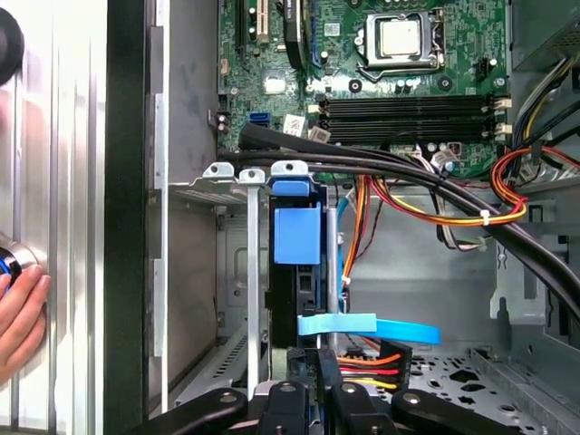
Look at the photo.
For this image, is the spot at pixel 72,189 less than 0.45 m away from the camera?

yes

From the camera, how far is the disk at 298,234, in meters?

0.167 m

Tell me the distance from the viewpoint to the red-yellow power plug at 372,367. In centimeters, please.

16.7 cm

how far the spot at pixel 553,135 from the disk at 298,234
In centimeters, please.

26.6 cm

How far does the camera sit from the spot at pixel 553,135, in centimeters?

29.9 cm

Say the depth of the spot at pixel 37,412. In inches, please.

13.6 in

